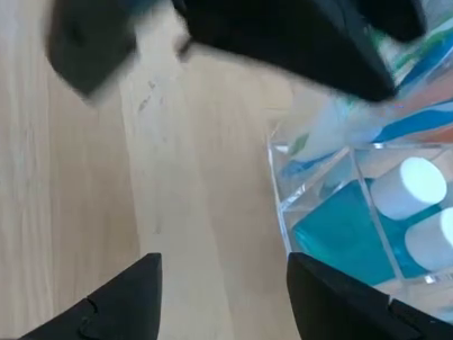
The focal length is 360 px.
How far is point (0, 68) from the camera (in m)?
0.23
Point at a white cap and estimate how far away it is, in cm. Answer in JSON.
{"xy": [408, 189], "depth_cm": 15.1}
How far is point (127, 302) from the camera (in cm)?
7.2
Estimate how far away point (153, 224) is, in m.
0.22
